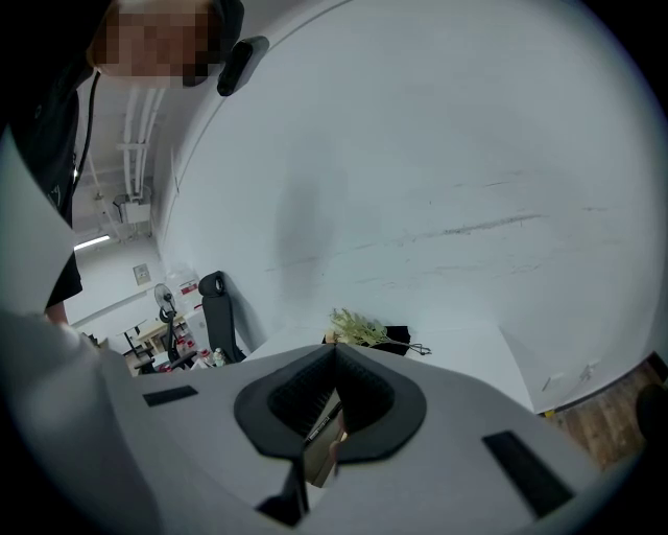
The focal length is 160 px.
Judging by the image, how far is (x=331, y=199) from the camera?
1.582 feet

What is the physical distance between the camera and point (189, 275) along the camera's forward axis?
1.30 metres

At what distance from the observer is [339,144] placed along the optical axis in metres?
0.42

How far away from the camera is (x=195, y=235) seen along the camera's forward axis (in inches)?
44.09

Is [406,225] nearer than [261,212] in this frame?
Yes

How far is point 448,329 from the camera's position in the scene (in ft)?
1.38

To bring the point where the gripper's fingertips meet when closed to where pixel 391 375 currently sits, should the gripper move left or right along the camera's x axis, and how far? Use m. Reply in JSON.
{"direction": "right", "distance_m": 0.034}

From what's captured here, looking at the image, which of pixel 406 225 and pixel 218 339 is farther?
pixel 218 339

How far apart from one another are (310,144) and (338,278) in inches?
18.69

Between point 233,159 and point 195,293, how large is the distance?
1446 mm

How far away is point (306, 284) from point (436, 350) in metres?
0.51

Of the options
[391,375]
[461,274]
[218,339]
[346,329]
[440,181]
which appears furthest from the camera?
[218,339]

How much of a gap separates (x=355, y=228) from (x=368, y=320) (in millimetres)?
323

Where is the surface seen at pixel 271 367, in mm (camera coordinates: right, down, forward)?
(-35, 56, 73)

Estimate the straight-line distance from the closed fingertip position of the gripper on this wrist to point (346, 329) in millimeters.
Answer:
413

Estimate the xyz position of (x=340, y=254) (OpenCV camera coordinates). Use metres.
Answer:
(0.014, -0.031, 0.522)

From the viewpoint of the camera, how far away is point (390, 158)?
37.0cm

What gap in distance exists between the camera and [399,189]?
387 millimetres

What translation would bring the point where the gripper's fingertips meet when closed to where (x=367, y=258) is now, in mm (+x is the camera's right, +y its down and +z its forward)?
(105, -69, 378)

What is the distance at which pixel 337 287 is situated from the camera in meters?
0.57

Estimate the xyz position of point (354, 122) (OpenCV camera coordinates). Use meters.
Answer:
(0.053, -0.420, 0.375)

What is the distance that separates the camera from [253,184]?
0.62 meters

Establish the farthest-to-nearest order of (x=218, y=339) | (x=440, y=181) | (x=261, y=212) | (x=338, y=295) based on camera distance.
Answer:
(x=218, y=339) → (x=261, y=212) → (x=338, y=295) → (x=440, y=181)

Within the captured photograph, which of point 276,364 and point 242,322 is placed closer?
point 276,364

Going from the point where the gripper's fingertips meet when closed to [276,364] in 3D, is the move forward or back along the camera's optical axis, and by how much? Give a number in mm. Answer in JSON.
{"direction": "back", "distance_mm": 31}

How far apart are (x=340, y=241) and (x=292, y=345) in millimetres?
475

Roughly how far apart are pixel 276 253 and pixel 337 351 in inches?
24.90
